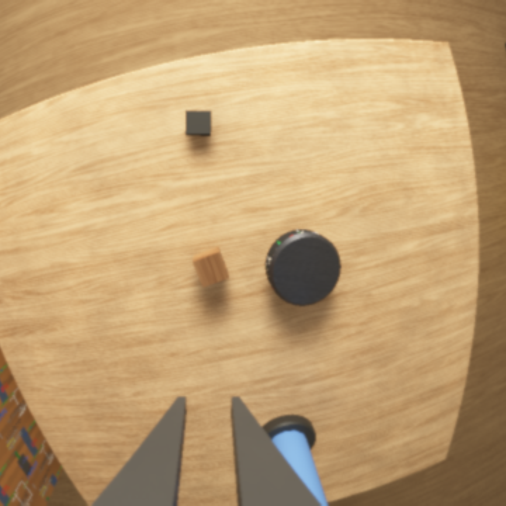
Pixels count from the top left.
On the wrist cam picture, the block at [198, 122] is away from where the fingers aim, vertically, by 15.3 centimetres up.
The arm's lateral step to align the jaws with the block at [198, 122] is 1.2 centimetres to the left.
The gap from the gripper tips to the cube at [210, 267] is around 24.2 centimetres.
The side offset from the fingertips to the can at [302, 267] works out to 10.2 centimetres to the right.
